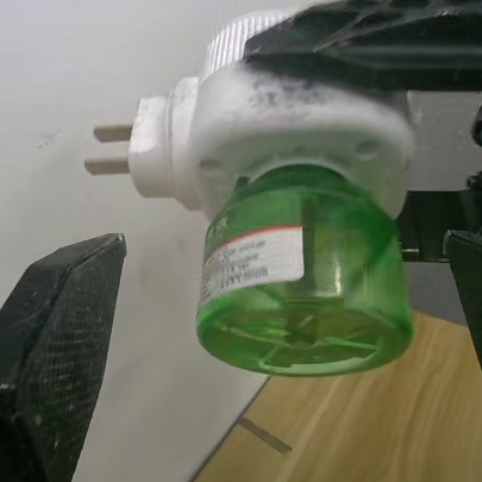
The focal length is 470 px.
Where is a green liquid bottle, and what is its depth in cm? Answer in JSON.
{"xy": [302, 280], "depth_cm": 8.2}
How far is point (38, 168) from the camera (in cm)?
18.1
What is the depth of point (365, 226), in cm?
9.0
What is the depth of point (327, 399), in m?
0.393
